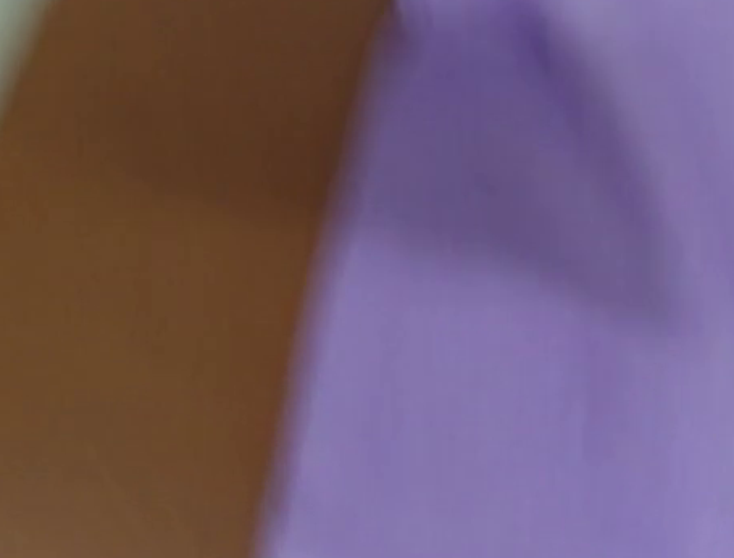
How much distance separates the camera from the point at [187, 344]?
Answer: Approximately 25.1cm.
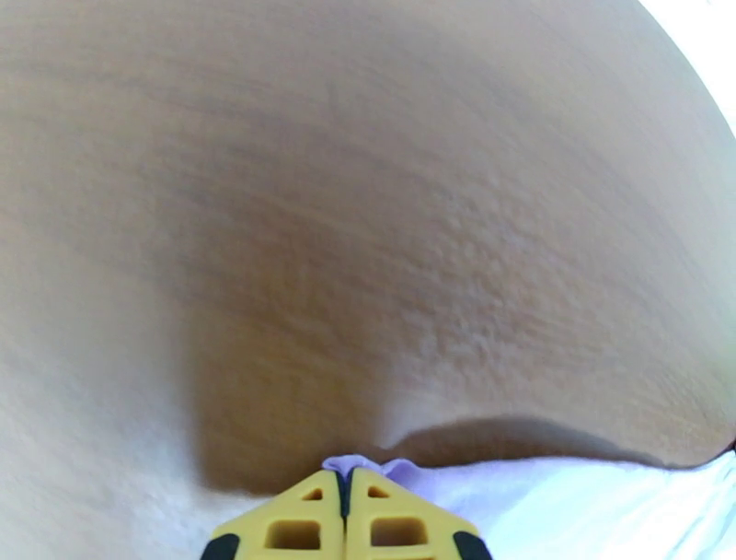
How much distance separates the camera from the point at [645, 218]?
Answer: Approximately 10.6cm.
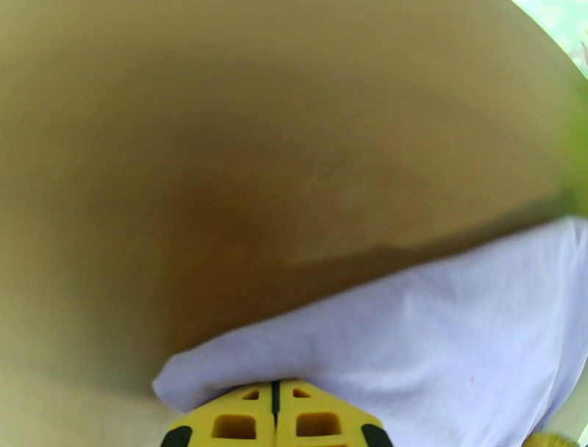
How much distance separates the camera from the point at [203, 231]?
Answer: Approximately 8.9cm.
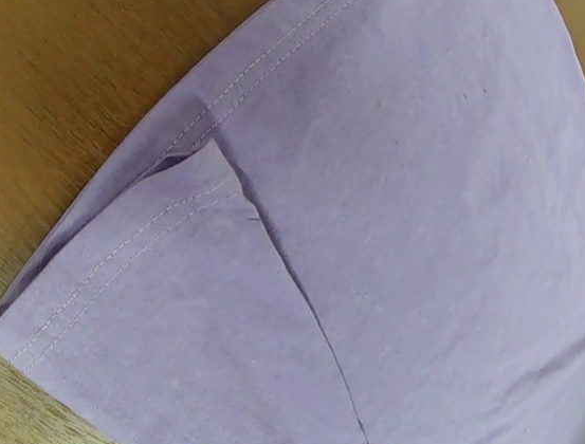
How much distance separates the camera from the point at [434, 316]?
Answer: Approximately 21.6cm.
